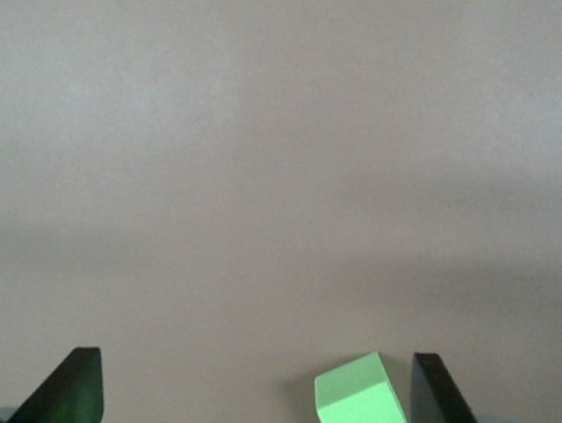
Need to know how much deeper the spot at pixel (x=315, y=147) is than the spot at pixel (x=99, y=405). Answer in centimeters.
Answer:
Relative to the spot at pixel (x=99, y=405), the spot at pixel (x=315, y=147) is further back by 29.4 cm.
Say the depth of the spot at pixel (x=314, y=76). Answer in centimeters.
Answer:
The depth of the spot at pixel (x=314, y=76) is 43.9 cm.
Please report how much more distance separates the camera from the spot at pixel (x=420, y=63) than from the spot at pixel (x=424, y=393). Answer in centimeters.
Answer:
Measured from the camera, the spot at pixel (x=420, y=63) sits behind the spot at pixel (x=424, y=393) by 29.5 cm.
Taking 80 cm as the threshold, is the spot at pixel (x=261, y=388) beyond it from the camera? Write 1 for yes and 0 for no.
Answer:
0
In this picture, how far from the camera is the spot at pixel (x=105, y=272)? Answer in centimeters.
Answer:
The spot at pixel (x=105, y=272) lies at roughly 47.4 cm from the camera.
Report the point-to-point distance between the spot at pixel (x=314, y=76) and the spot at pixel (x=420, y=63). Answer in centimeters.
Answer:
The real-world distance between the spot at pixel (x=314, y=76) and the spot at pixel (x=420, y=63) is approximately 9.0 cm.
